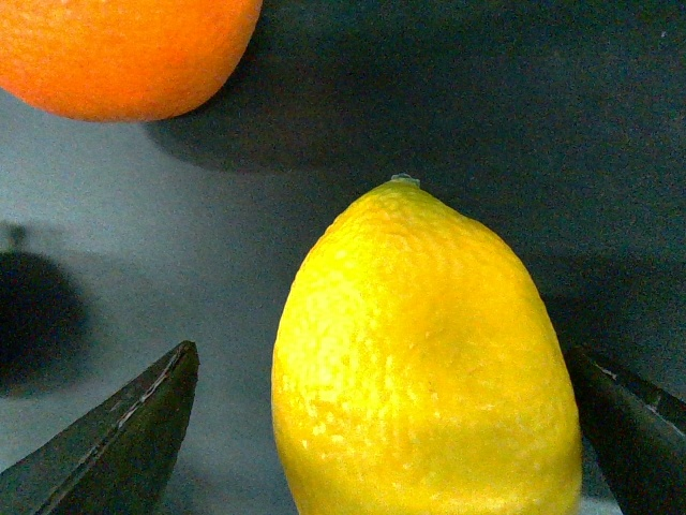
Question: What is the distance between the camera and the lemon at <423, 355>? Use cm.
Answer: 6.9 cm

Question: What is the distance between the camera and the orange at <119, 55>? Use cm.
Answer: 9.3 cm

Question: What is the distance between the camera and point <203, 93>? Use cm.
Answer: 12.3 cm

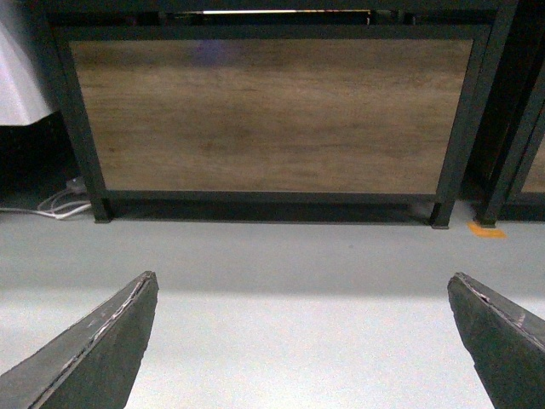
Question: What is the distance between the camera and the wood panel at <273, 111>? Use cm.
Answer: 84.9 cm

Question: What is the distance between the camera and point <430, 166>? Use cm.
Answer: 91.3 cm

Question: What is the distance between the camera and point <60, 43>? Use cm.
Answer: 79.2 cm

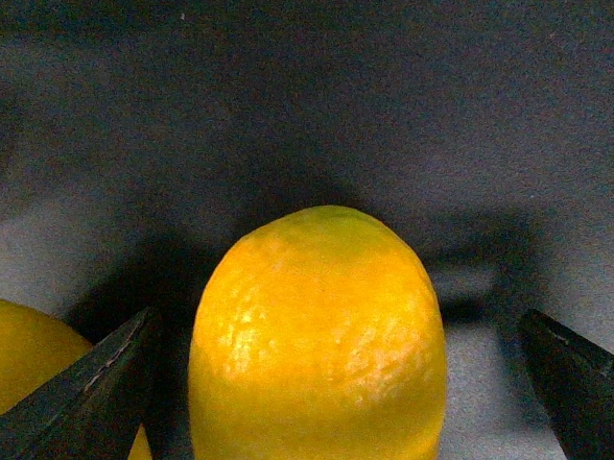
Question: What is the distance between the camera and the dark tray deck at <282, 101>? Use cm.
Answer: 11.9 cm

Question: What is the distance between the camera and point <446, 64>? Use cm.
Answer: 11.2 cm

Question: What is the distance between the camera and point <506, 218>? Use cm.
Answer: 11.2 cm

